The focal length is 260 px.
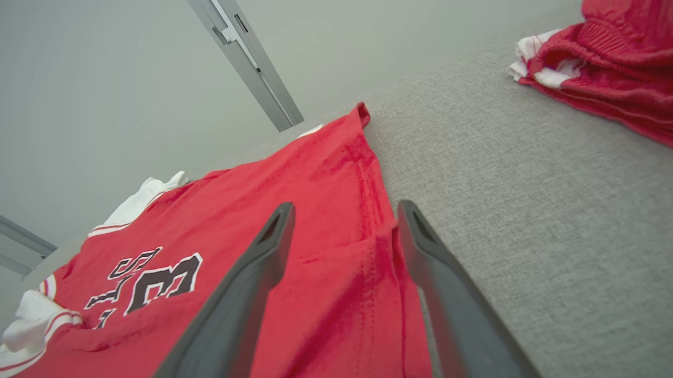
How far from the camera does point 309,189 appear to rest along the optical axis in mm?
205

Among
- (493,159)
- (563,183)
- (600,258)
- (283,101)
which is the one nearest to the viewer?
(600,258)

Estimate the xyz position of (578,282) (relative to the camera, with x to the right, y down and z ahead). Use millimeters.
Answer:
(99, 39, 102)

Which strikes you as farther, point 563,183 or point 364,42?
point 364,42

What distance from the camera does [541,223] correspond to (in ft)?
0.402

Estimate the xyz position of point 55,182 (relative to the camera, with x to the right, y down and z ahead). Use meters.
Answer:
(-0.829, -0.015, 0.731)

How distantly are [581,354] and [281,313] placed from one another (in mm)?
127

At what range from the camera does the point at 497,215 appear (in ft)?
0.441

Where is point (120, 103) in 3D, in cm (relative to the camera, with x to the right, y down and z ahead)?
(-51.2, -20.2, 60.2)

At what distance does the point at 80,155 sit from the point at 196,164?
31.1 centimetres

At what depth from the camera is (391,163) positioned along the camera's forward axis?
197 mm

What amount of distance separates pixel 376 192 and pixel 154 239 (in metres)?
0.239

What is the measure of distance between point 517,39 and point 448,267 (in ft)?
0.995

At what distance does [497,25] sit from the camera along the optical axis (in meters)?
0.537

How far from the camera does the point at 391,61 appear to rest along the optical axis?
57.7cm

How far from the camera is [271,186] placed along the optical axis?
230mm

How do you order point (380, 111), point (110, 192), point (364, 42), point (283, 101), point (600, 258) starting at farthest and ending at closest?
point (110, 192) > point (283, 101) > point (364, 42) > point (380, 111) > point (600, 258)

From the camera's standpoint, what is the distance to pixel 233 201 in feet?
0.757

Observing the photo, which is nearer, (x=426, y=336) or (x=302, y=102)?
(x=426, y=336)

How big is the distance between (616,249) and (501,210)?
0.152 feet

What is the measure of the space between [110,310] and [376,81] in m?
0.600

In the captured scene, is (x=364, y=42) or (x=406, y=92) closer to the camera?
(x=406, y=92)

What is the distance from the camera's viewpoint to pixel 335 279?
5.27 inches
